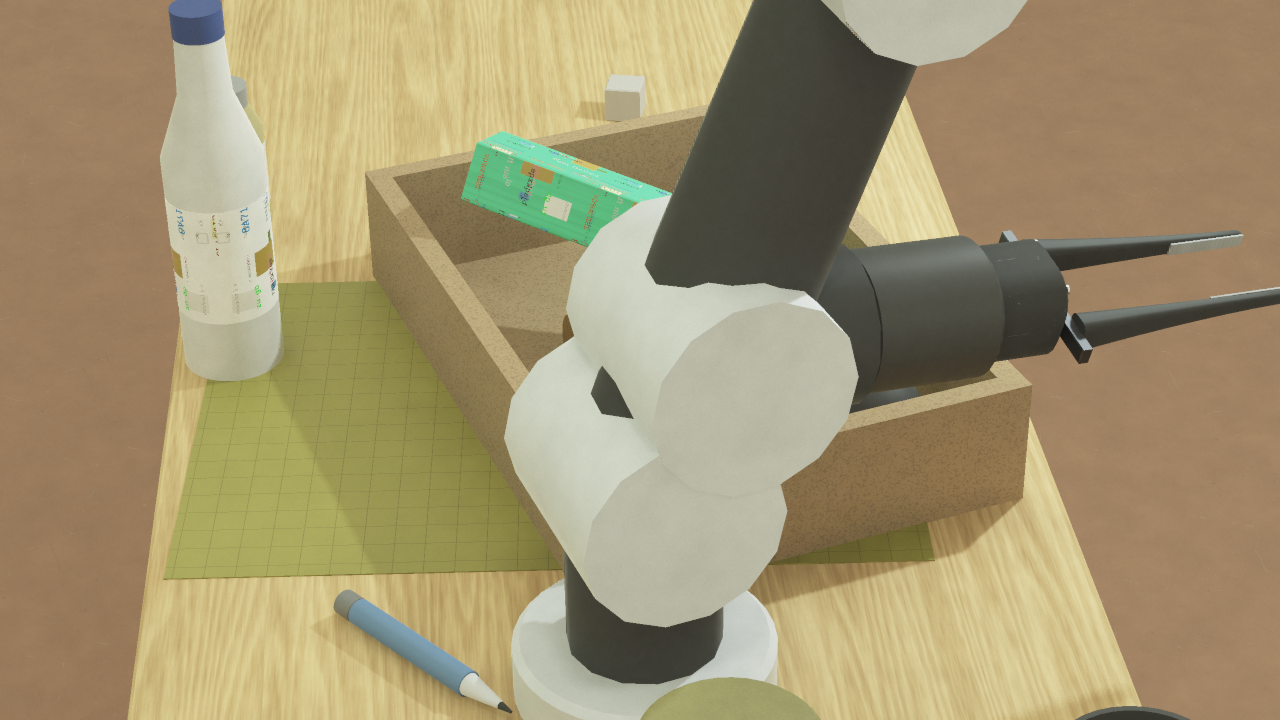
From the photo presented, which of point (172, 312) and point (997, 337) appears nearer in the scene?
point (997, 337)

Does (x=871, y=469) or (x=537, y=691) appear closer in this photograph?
(x=537, y=691)

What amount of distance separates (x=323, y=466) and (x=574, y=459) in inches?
12.54

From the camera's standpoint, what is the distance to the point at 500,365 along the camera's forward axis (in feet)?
4.593

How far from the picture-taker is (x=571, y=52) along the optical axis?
191.0 cm

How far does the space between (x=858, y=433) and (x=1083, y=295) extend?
1.704 m

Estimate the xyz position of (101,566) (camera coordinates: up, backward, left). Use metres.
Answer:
(-0.209, -2.570, 0.544)

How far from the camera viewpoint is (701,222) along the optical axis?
1.131 meters

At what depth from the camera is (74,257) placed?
10.172ft

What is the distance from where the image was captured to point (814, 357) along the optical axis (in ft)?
3.746

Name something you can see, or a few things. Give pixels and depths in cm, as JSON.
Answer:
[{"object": "bottle", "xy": [218, 209], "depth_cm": 146.5}]

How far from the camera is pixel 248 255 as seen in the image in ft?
4.883

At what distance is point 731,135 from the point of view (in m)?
1.117

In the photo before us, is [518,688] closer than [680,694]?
No

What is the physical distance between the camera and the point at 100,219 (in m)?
3.180

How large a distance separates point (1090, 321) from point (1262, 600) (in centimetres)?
135.8

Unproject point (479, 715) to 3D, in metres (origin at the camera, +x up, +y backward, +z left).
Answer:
(-0.177, -1.265, 0.080)

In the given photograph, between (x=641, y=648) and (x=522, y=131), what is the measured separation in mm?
661
